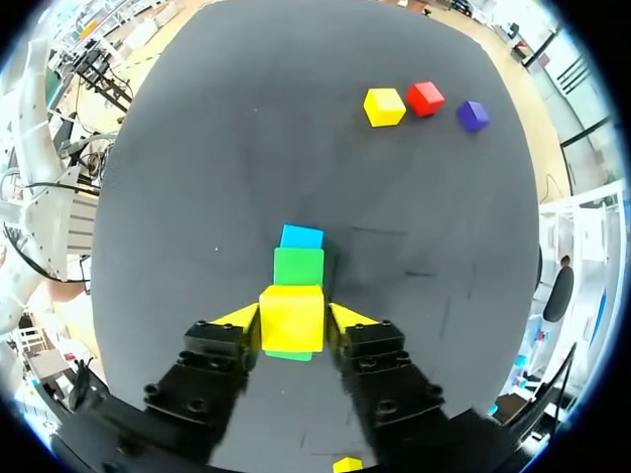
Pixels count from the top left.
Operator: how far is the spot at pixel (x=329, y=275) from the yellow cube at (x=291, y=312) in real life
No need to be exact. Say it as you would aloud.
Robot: Four inches.
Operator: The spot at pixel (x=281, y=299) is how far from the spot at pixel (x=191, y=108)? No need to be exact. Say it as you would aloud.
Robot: Ten inches.
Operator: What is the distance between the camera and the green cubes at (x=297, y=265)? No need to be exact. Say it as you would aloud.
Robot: Five inches.
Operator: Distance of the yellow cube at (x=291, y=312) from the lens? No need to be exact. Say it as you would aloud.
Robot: Four inches.
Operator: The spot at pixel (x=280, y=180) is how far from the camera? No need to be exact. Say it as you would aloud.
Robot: Seven inches.
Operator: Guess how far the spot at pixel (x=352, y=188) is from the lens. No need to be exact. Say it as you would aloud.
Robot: Seven inches.
